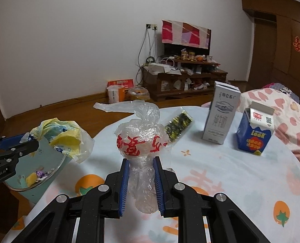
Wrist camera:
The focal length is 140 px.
Straight-line distance, the point at column 54, row 159 to the table @ column 231, row 182?
A. 811 mm
B. 505 mm
B
Which has the lower depth value, the table @ column 231, row 182 or the point at column 163, row 60?
A. the table @ column 231, row 182
B. the point at column 163, row 60
A
Relative to the camera, is the point at column 54, row 159 farther off than the point at column 56, row 115?
A. No
B. Yes
A
camera to the point at column 41, row 175 distance pls
A. 186 mm
B. 77 mm
C. 119 mm
D. 290 mm
D
How much farther off is the point at column 198, row 49 than the point at column 204, row 144?
A. 1703 mm
B. 3087 mm
A
